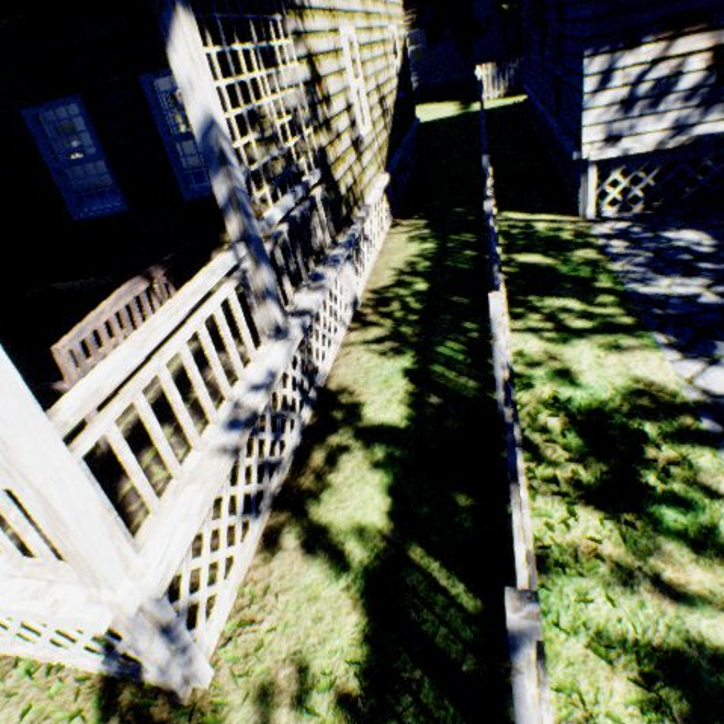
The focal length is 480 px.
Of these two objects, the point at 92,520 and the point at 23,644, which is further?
the point at 23,644

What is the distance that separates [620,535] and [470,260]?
5.04 metres

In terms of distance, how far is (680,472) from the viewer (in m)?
3.85

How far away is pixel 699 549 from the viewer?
11.0 feet

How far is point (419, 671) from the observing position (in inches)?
119

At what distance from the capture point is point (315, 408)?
5.30m

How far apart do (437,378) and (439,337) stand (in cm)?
83

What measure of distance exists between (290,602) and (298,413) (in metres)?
1.85

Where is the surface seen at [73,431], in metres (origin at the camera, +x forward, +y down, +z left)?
(3.99, 0.59, 2.47)

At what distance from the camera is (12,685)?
11.0 ft

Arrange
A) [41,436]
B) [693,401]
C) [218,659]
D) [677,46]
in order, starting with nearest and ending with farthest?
1. [41,436]
2. [218,659]
3. [693,401]
4. [677,46]

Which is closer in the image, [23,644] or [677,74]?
[23,644]

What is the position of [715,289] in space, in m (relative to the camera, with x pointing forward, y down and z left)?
(5.75, -0.85, -3.98)

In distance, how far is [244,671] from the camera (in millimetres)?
3182

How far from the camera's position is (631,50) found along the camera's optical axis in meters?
6.72

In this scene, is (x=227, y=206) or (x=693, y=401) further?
(x=693, y=401)

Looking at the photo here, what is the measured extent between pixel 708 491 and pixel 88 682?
448 cm

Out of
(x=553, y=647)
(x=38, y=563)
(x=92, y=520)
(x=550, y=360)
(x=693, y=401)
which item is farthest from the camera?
(x=550, y=360)

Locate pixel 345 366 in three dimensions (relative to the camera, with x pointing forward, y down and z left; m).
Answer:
(5.88, 0.04, 0.22)

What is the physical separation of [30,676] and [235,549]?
1.57 metres

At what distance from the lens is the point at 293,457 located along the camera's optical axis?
4729mm

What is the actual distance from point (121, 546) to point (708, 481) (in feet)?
12.9

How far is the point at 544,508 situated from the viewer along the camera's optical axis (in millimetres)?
3793
